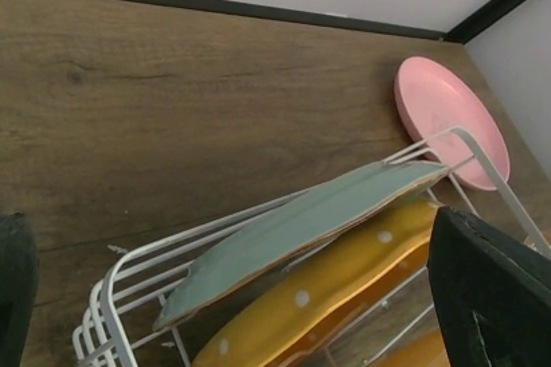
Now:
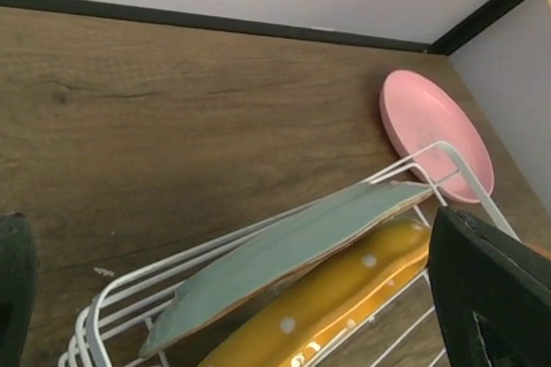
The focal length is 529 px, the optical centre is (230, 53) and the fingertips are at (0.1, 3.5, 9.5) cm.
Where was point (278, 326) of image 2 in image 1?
[293, 300]
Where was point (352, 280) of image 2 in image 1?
[368, 255]
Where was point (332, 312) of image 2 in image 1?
[348, 286]
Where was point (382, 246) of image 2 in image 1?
[398, 222]
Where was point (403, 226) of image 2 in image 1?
[419, 204]
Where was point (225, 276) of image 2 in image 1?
[238, 250]
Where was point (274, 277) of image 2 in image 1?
[289, 251]
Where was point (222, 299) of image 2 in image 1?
[236, 272]
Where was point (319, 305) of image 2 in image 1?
[334, 279]
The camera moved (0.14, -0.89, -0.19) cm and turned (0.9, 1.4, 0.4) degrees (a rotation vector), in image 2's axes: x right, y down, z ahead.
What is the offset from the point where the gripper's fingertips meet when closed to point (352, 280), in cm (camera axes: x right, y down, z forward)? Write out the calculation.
Same point in image 1: (368, 255)
Lens distortion: small
With the camera's turn undone = (368, 255) rotated by (-0.9, -1.4, -0.4) degrees = (357, 262)
Shift in y = 262 - 280 = -18 px
Pixels from centre = 262 - 53 = 209 px
Depth = (focal length · move down - pixels from centre · move ahead) / shift = (529 · (-0.89) - 209 · (-0.19)) / (-18) = (-470.81 - (-39.71)) / (-18) = -431.1 / (-18) = 24.0 cm
Right of the camera ≈ 5.6 cm
Down from the camera ≈ 10.4 cm
Offset = (right, down, depth) - fingertips = (5.6, 10.4, 24.0) - (0.1, 3.5, 9.5) = (5.5, 6.9, 14.5) cm
Between the fingers? no
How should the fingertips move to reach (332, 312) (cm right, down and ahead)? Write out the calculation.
Same point in image 1: (348, 286)
Lens distortion: small
With the camera's turn undone = (348, 286) rotated by (-0.9, -1.4, -0.4) degrees = (337, 294)
Shift in y = 294 - 312 = -18 px
Pixels from centre = 294 - 53 = 241 px
Depth = (focal length · move down - pixels from centre · move ahead) / shift = (529 · (-0.89) - 241 · (-0.19)) / (-18) = (-470.81 - (-45.79)) / (-18) = -425.02 / (-18) = 23.6 cm
Right of the camera ≈ 4.6 cm
Down from the camera ≈ 11.7 cm
Offset = (right, down, depth) - fingertips = (4.6, 11.7, 23.6) - (0.1, 3.5, 9.5) = (4.5, 8.2, 14.1) cm
Between the fingers? no
